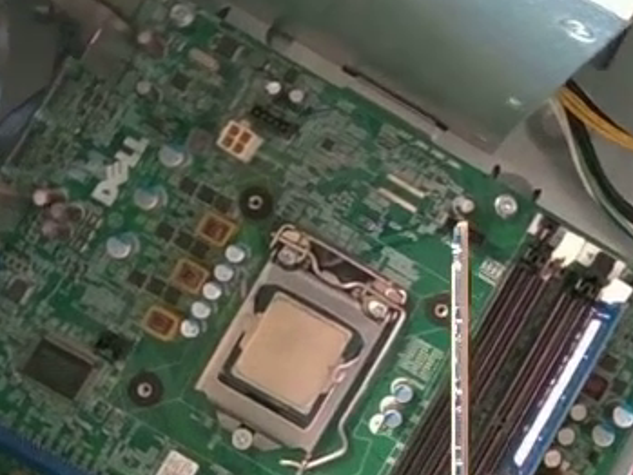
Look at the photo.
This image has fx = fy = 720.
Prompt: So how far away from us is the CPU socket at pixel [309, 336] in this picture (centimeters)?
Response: Maybe 24.6cm.

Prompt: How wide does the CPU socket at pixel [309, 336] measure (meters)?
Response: That'd be about 0.050m.

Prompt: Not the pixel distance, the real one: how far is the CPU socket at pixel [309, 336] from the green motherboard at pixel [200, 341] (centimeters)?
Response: It comes to 3.9cm.

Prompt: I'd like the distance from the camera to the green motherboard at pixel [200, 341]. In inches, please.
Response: Estimated at 9.8in.

